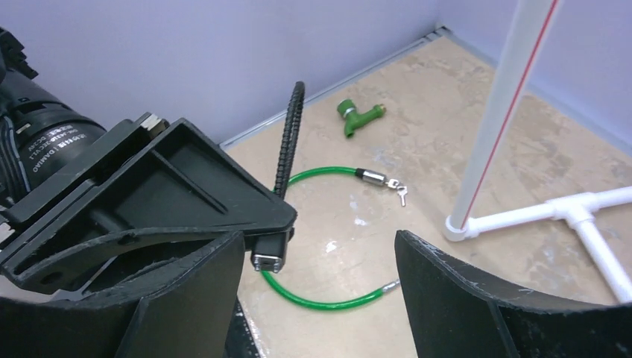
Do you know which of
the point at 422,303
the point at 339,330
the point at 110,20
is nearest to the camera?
the point at 422,303

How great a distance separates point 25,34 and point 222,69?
12.15 inches

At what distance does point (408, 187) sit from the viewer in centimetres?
60.2

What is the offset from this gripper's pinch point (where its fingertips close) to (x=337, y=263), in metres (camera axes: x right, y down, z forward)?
(0.028, 0.110, 0.402)

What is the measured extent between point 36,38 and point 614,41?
0.919 m

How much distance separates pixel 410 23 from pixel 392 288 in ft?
2.192

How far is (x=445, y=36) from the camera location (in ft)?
2.667

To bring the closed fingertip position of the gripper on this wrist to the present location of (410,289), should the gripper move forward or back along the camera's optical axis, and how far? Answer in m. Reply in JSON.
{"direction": "back", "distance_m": 0.031}

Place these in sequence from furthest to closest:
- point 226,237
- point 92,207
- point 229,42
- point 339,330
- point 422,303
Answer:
1. point 229,42
2. point 339,330
3. point 92,207
4. point 226,237
5. point 422,303

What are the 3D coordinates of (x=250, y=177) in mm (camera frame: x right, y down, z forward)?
(-39, -3, 177)

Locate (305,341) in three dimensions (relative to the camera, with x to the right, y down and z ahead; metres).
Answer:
(-0.026, 0.241, 0.493)

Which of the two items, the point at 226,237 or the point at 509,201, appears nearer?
the point at 226,237

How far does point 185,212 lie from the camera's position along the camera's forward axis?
165mm

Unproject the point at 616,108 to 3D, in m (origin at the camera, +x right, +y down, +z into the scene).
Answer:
(0.523, -0.133, 0.568)

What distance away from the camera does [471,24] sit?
30.21 inches

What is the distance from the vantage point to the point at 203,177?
17.5cm

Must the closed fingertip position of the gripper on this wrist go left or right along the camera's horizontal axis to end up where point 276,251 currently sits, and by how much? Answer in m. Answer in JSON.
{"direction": "left", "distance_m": 0.023}

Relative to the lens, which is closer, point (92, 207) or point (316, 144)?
point (92, 207)

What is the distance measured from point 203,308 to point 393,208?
0.516 metres

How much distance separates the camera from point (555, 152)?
0.584m

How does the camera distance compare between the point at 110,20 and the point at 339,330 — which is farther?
the point at 110,20

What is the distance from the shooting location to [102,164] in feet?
0.527

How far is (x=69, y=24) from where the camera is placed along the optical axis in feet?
1.666

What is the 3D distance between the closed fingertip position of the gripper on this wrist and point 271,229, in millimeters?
33

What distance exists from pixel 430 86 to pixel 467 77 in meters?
0.084

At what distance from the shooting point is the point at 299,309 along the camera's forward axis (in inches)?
20.49

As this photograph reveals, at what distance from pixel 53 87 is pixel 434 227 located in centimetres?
70.2
